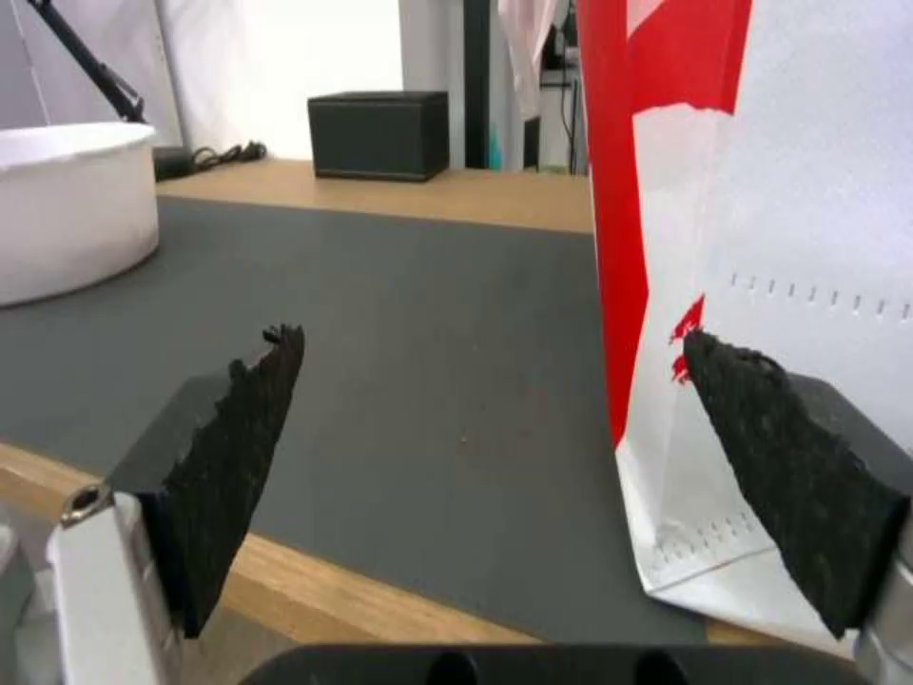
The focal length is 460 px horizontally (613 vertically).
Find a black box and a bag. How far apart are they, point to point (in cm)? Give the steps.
Black box: at (391, 136), depth ~ 72.2 cm
Bag: at (749, 125), depth ~ 13.7 cm
Difference in the image plane ~ 27.0 cm
Depth difference = 72.2 - 13.7 = 58.5 cm
Straight-line distance = sqrt(difference in the image plane**2 + depth difference**2) = sqrt(27.0**2 + 58.5**2) = 64.4 cm
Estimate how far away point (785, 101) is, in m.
0.131
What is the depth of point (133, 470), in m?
0.075
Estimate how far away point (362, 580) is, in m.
0.200
